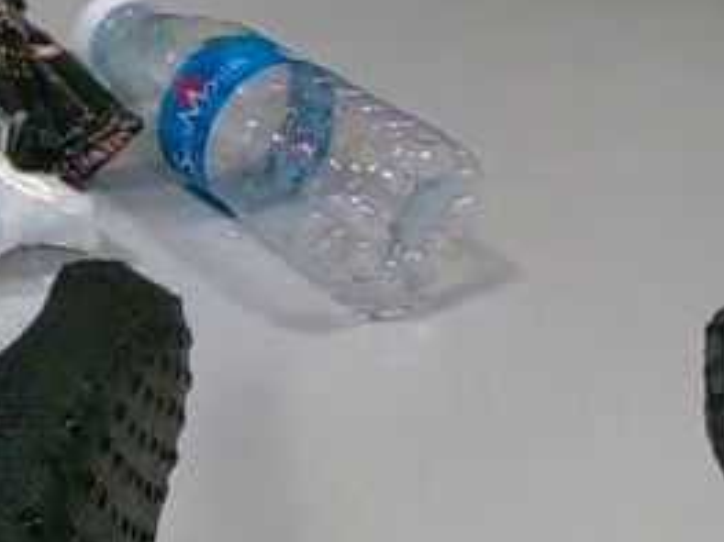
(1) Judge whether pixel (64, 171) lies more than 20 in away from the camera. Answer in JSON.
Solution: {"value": false}
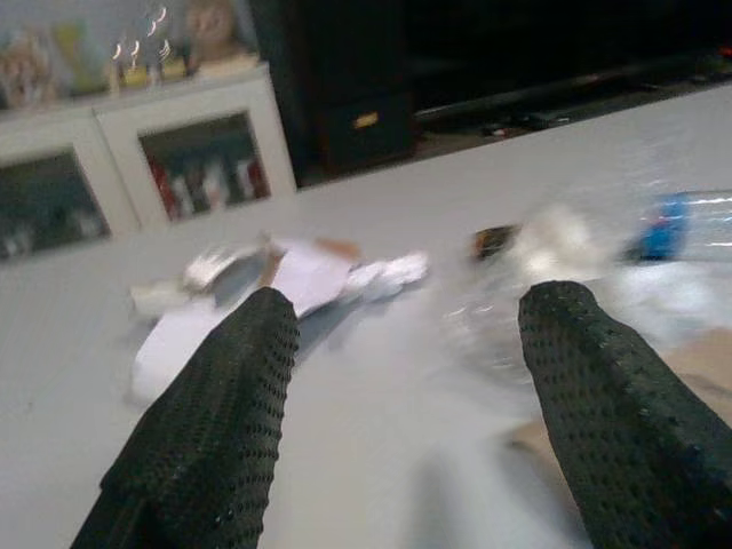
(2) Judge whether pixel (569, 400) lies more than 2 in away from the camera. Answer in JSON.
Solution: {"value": true}
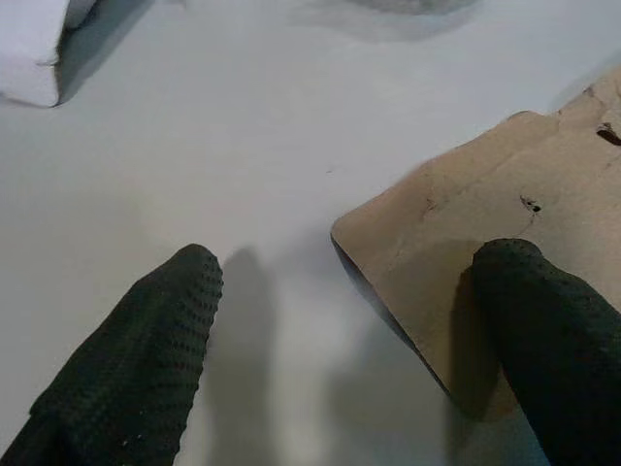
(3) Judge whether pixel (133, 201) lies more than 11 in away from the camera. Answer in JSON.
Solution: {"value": false}
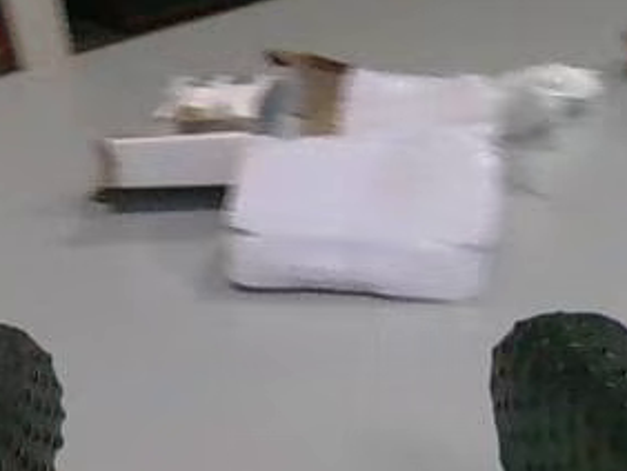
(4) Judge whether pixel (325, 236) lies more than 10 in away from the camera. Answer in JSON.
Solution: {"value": true}
